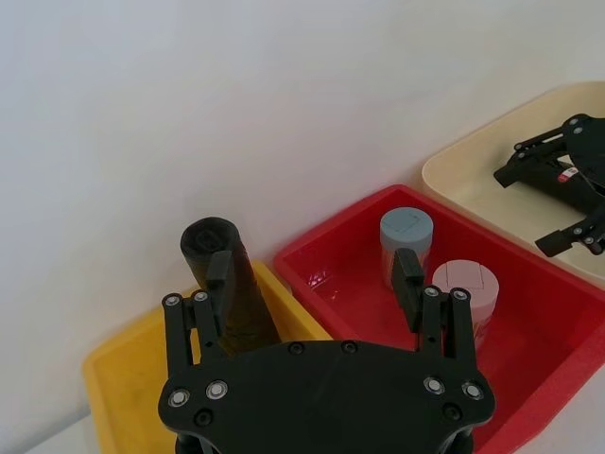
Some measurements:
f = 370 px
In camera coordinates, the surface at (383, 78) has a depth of 36.2 cm.
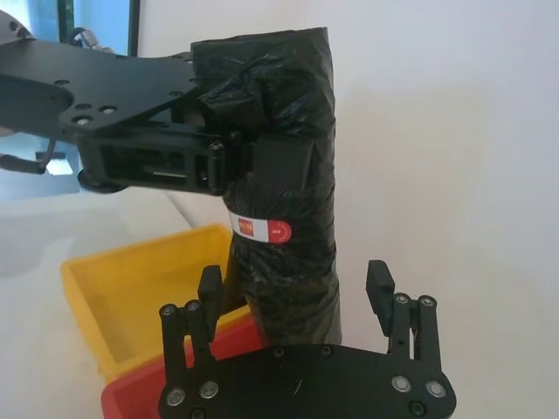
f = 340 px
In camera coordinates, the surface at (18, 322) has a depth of 40.7 cm.
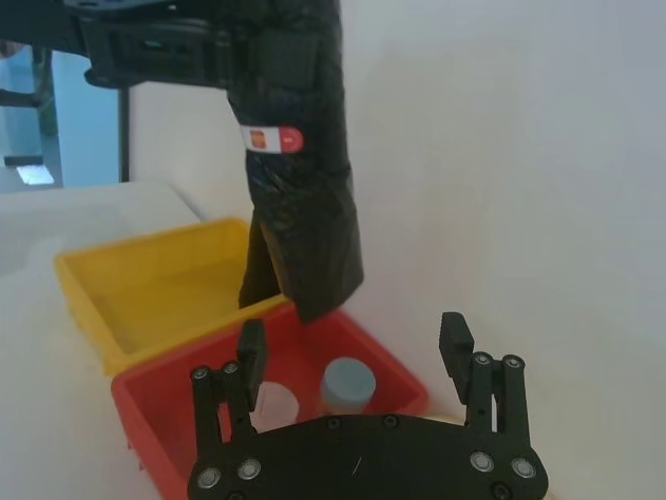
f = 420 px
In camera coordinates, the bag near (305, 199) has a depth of 17.6 cm.
